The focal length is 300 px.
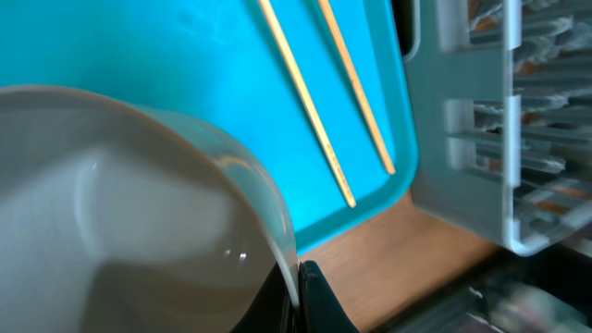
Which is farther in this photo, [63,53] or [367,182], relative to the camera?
[367,182]

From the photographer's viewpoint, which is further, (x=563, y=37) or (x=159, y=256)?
(x=563, y=37)

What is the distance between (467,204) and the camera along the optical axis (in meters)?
0.255

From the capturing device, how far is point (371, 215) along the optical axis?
28.3 centimetres

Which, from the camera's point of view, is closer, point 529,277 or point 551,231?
point 551,231

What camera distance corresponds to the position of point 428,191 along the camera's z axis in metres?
0.292

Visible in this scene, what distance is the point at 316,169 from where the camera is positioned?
266 mm

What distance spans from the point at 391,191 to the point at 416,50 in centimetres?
12.7

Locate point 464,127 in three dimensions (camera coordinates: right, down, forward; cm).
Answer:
(13.2, -3.2, 23.5)

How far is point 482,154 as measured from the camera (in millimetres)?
229

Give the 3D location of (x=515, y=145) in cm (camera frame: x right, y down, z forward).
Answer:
(14.9, -1.5, 20.2)

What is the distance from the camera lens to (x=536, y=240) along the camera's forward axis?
243 mm

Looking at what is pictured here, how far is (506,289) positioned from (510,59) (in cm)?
32.6

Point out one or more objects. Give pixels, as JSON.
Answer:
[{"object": "bowl", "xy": [120, 213]}]

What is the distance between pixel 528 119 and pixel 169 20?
0.361 metres

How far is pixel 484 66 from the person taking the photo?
19.6 centimetres

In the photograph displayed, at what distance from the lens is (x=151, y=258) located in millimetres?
131

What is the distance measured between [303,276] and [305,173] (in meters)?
0.186
